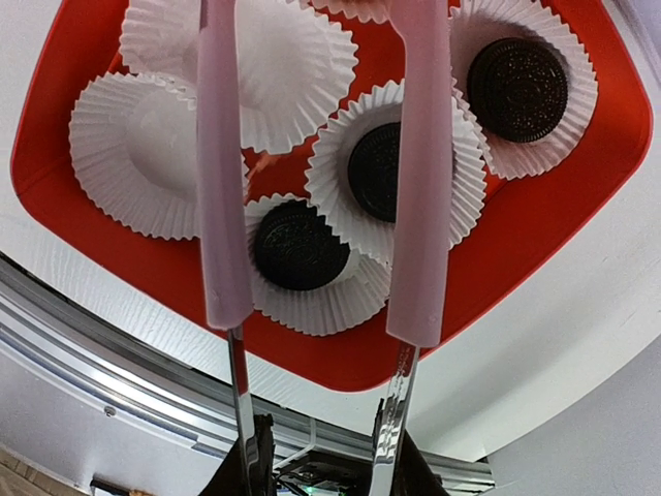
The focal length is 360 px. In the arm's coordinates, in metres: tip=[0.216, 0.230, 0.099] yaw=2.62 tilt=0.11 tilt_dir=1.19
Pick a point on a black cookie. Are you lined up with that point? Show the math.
Black cookie: pixel (300, 255)
Where the gripper would land: (316, 256)
Offset right in the picture ≈ -0.007 m
Offset up in the picture ≈ 0.000 m
Picture right, in the arm's axes = (cos(yaw), sin(yaw)) = (cos(2.62), sin(2.62)) = (-0.867, 0.498)
Picture up, in the arm's axes = (-sin(yaw), cos(yaw)) = (-0.498, -0.867)
Move = offset right × picture right + offset up × picture up = -0.007 × (-0.867, 0.498) + 0.000 × (-0.498, -0.867) = (0.006, -0.003) m
Target = tip + move = (0.216, 0.230) + (0.006, -0.003) = (0.222, 0.227) m
Length of the move = √(0.006² + (-0.003)²) = 0.007 m
Lined up (within 0.02 m)? 0.007 < 0.02, so yes
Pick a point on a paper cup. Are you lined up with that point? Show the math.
Paper cup: pixel (480, 23)
Where the gripper would land: (316, 256)
Offset right in the picture ≈ 0.064 m
Offset up in the picture ≈ 0.107 m
Picture right, in the arm's axes = (cos(yaw), sin(yaw)) = (cos(2.62), sin(2.62)) = (-0.867, 0.498)
Picture up, in the arm's axes = (-sin(yaw), cos(yaw)) = (-0.498, -0.867)
Move = offset right × picture right + offset up × picture up = 0.064 × (-0.867, 0.498) + 0.107 × (-0.498, -0.867) = (-0.109, -0.061) m
Target = tip + move = (0.216, 0.230) + (-0.109, -0.061) = (0.107, 0.169) m
Length of the move = √((-0.109)² + (-0.061)²) = 0.125 m
Lined up (within 0.02 m)? 0.125 ≥ 0.02, so no
